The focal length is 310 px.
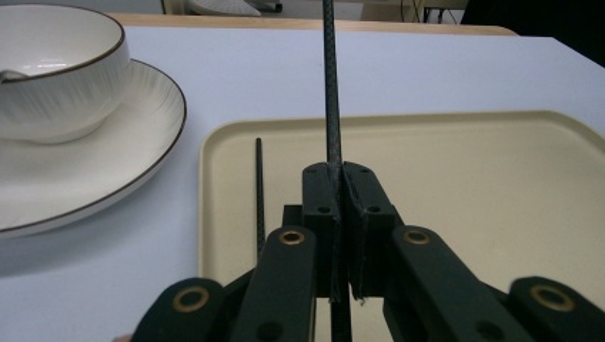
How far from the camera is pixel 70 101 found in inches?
7.15

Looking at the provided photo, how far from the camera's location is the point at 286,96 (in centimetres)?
30.8

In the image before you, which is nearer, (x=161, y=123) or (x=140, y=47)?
(x=161, y=123)

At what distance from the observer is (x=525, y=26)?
1041 millimetres

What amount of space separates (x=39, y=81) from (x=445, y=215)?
0.865 feet

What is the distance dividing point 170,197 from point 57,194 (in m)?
0.066

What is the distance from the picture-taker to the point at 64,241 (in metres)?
0.179

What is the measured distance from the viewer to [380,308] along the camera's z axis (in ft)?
0.561

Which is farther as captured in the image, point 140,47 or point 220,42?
point 220,42

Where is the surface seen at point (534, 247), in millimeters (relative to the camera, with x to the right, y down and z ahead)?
(160, 53, 213)

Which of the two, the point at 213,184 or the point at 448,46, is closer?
the point at 213,184

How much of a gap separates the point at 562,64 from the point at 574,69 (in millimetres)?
16

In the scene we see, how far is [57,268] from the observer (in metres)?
0.168

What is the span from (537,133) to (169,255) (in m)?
0.353

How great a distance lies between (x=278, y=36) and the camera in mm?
401

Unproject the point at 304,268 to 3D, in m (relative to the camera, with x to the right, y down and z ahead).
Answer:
(0.000, 0.018, 0.057)

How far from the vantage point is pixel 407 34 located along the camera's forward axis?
459 millimetres

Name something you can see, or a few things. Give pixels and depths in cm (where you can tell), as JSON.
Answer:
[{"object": "held chopstick", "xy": [330, 86]}, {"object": "tray", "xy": [500, 185], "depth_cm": 25.1}, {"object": "table", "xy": [398, 67], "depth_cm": 37.9}]
